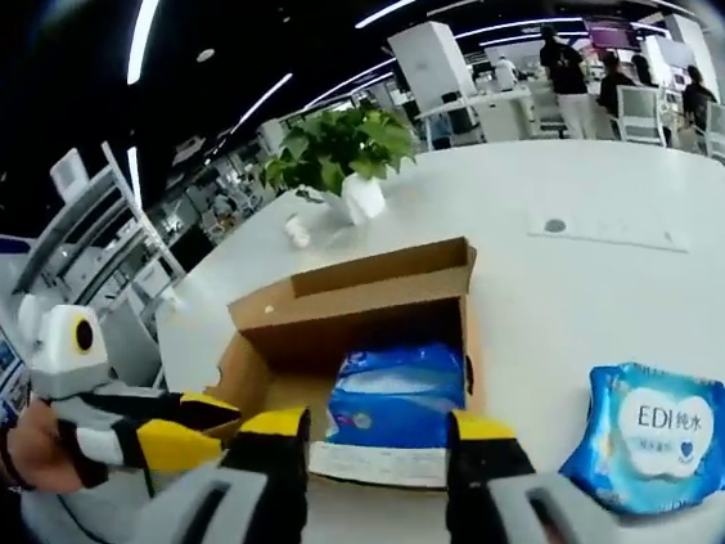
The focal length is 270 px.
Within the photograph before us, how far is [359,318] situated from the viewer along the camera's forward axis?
260 millimetres

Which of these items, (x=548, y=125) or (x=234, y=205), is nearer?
(x=548, y=125)

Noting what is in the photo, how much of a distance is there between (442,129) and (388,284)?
418.1 cm

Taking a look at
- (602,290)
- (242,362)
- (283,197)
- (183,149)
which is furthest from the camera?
(183,149)

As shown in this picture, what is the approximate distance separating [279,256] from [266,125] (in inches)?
235.17

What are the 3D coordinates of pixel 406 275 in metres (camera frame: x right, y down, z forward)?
(0.064, 0.006, 0.389)

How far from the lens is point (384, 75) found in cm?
479.3

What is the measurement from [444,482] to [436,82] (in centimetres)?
558.8

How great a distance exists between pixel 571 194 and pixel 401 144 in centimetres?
37.4

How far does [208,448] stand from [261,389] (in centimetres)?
24.7

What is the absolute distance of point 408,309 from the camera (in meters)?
0.237

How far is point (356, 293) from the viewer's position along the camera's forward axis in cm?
35.2

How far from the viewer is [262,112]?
5.177 m

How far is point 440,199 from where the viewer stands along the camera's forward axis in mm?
598

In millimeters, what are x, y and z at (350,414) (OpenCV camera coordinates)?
(-11, 120, 206)

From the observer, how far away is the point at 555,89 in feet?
5.133

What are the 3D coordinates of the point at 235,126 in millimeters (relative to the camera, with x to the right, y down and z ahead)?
(-2843, -3256, 4943)

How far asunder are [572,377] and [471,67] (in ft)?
20.721

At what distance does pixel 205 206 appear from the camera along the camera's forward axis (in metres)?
5.188

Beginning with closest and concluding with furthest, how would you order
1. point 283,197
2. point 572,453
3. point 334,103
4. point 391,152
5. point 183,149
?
point 572,453, point 391,152, point 283,197, point 183,149, point 334,103

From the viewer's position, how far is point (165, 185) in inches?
181.90

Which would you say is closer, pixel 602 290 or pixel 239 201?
pixel 602 290

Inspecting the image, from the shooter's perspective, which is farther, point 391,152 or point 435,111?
point 435,111
